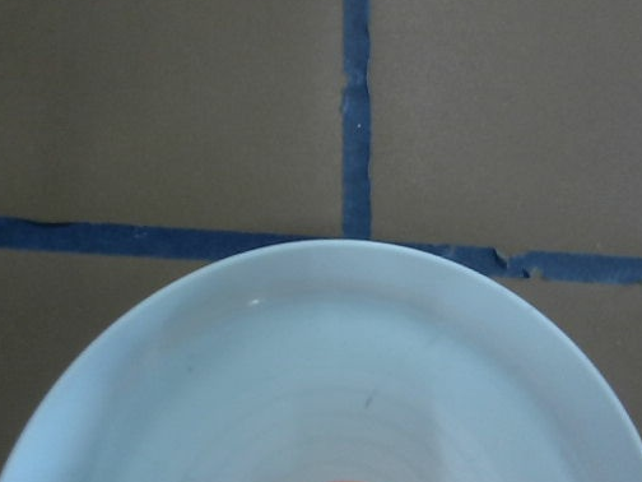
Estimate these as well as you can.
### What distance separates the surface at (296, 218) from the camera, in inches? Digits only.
7.5

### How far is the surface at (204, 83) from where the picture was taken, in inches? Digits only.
7.7

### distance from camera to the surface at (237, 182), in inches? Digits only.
7.5

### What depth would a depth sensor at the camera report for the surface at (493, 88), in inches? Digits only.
8.3

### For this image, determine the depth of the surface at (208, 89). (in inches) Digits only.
7.7

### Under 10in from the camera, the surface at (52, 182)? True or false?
true

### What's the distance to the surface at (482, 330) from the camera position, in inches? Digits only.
7.1

